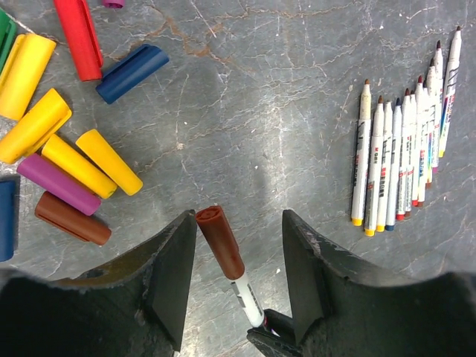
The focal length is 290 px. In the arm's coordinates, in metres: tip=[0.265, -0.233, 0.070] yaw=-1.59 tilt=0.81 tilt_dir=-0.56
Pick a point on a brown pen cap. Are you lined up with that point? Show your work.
Brown pen cap: at (52, 210)
Spot straight below the gripper: (198, 191)
Offset right in the picture ≈ -0.084 m
Offset up in the picture ≈ 0.002 m
Picture right, in the arm's axes = (cos(yaw), sin(yaw)) = (cos(-1.59), sin(-1.59)) = (-0.019, -1.000)
Picture up, in the arm's axes = (-sin(yaw), cos(yaw)) = (1.000, -0.019)
Move = offset right × picture right + offset up × picture up = -0.084 × (-0.019, -1.000) + 0.002 × (1.000, -0.019) = (0.004, 0.084) m
Goal = tip + move = (0.265, -0.233) + (0.004, 0.084) = (0.269, -0.149) m
Length of the move = √(0.004² + 0.084²) = 0.084 m
Lined up (within 0.02 m)? 0.084 ≥ 0.02, so no
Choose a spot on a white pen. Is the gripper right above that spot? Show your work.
White pen: at (454, 61)
Spot straight below the gripper: (198, 191)
Offset right in the picture ≈ 0.275 m
Offset up in the picture ≈ 0.105 m
Picture right, in the arm's axes = (cos(yaw), sin(yaw)) = (cos(-1.59), sin(-1.59)) = (-0.019, -1.000)
Picture up, in the arm's axes = (-sin(yaw), cos(yaw)) = (1.000, -0.019)
Move = offset right × picture right + offset up × picture up = 0.275 × (-0.019, -1.000) + 0.105 × (1.000, -0.019) = (0.100, -0.277) m
Goal = tip + move = (0.265, -0.233) + (0.100, -0.277) = (0.365, -0.510) m
Length of the move = √(0.100² + (-0.277)²) = 0.294 m
Lined up (within 0.02 m)? 0.294 ≥ 0.02, so no
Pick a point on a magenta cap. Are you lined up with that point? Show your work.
Magenta cap: at (33, 167)
Spot straight below the gripper: (198, 191)
Offset right in the picture ≈ -0.089 m
Offset up in the picture ≈ 0.025 m
Picture right, in the arm's axes = (cos(yaw), sin(yaw)) = (cos(-1.59), sin(-1.59)) = (-0.019, -1.000)
Picture up, in the arm's axes = (-sin(yaw), cos(yaw)) = (1.000, -0.019)
Move = offset right × picture right + offset up × picture up = -0.089 × (-0.019, -1.000) + 0.025 × (1.000, -0.019) = (0.027, 0.089) m
Goal = tip + move = (0.265, -0.233) + (0.027, 0.089) = (0.292, -0.144) m
Length of the move = √(0.027² + 0.089²) = 0.093 m
Lined up (within 0.02 m)? 0.093 ≥ 0.02, so no
